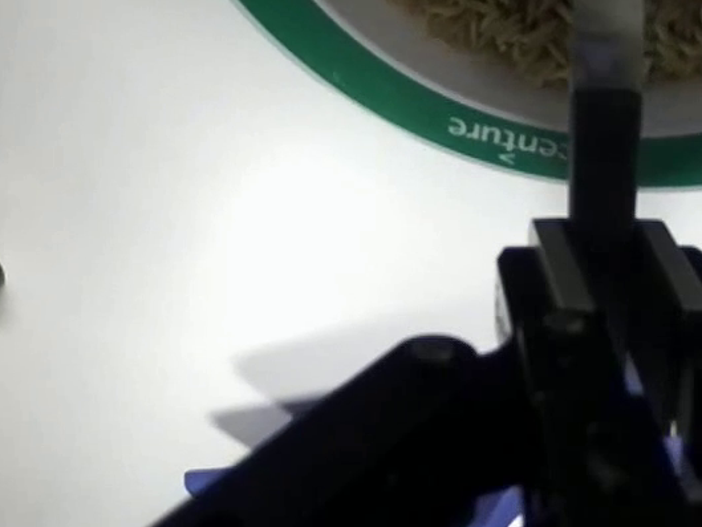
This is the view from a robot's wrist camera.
hey which is further back, the bowl at 333,47 or the spoon at 607,5
The bowl.

Taking 61 mm as the threshold, is the point at 532,352 beyond it from the camera? (Y/N)
Y.

Quick one: depth of the point at 187,25? A rough figure will do.
Roughly 268 mm.

